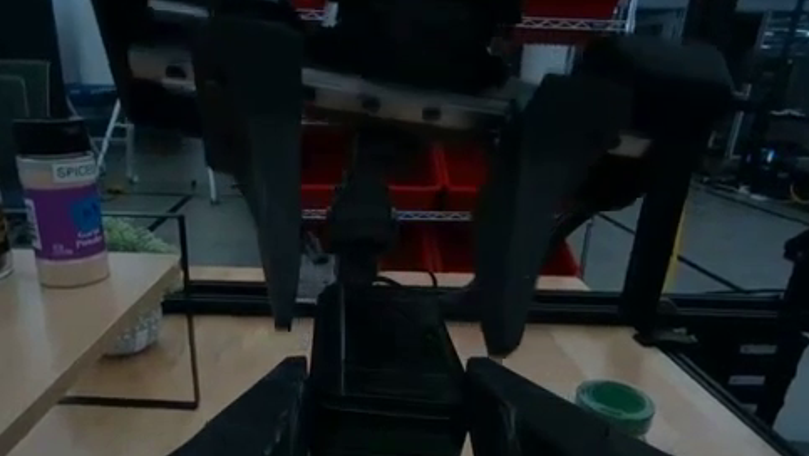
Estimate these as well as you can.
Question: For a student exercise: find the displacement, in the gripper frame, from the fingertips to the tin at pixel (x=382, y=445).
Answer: left: 0.1 in; down: 0.1 in; back: 0.6 in

